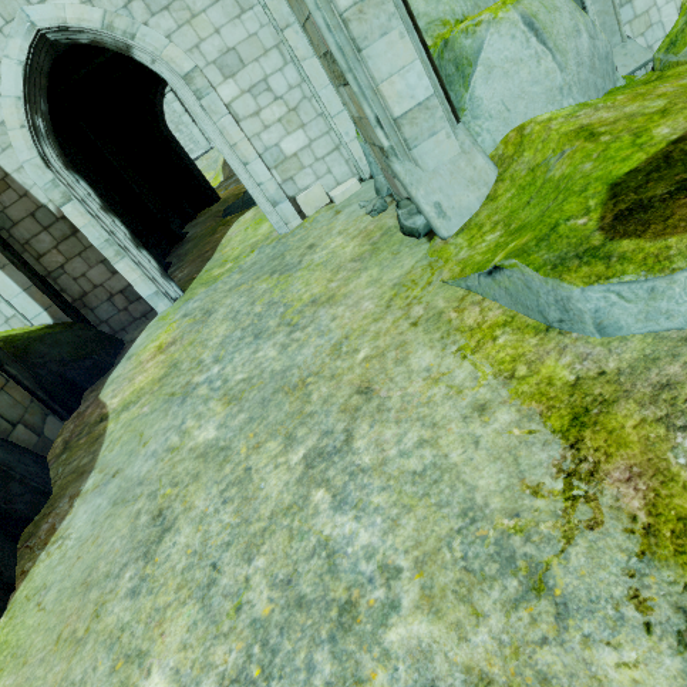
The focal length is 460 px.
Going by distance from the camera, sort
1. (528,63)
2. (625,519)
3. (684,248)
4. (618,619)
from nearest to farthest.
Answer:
(618,619)
(625,519)
(684,248)
(528,63)

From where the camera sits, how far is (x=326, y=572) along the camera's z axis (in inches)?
107

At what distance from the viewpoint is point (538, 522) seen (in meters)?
2.25

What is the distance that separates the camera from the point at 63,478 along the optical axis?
227 inches

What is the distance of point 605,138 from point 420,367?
247cm

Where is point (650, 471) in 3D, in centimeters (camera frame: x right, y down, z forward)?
(141, 58, 212)

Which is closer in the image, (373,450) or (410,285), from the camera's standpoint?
(373,450)

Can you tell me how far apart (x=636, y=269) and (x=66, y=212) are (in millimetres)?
8953

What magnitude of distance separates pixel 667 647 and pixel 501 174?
4.14m

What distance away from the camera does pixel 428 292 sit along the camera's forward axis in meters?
4.30

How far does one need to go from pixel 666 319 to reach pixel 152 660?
362cm

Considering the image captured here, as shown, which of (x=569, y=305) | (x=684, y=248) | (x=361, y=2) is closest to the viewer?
(x=684, y=248)

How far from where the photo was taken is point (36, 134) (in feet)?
24.8

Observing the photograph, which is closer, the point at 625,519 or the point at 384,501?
the point at 625,519

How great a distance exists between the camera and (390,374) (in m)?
3.71

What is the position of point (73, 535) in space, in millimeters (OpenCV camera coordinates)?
(-2568, 1796, 4601)

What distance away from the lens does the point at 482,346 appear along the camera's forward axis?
3.35 meters

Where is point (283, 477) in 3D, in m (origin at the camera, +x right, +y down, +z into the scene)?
(-0.44, 0.97, 3.52)

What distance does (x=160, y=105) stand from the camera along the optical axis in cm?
1687

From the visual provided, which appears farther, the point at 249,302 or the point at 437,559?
the point at 249,302

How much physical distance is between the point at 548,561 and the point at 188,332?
252 inches

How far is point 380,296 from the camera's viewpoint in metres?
4.76

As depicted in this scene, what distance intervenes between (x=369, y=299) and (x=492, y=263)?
5.48 ft
